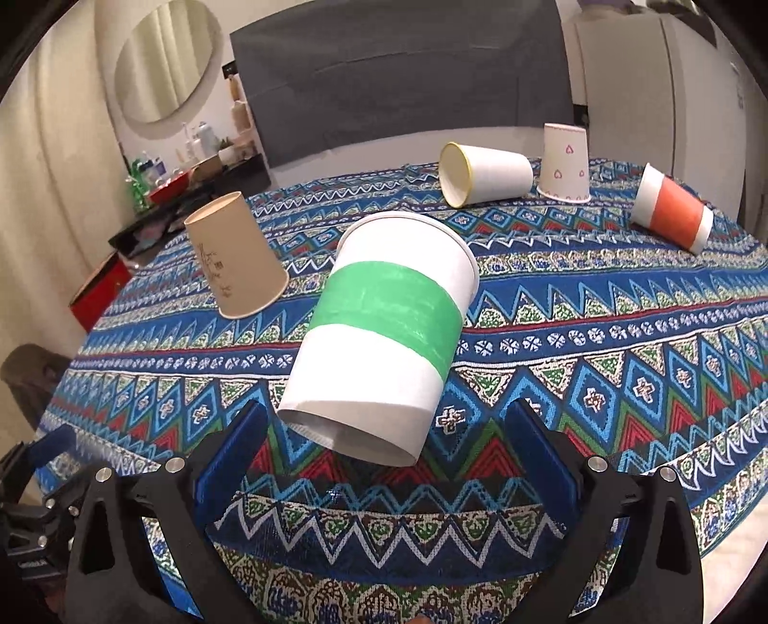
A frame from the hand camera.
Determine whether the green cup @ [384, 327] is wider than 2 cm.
yes
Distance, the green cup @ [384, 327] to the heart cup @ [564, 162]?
32.0 cm
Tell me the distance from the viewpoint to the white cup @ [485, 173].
25.4 cm
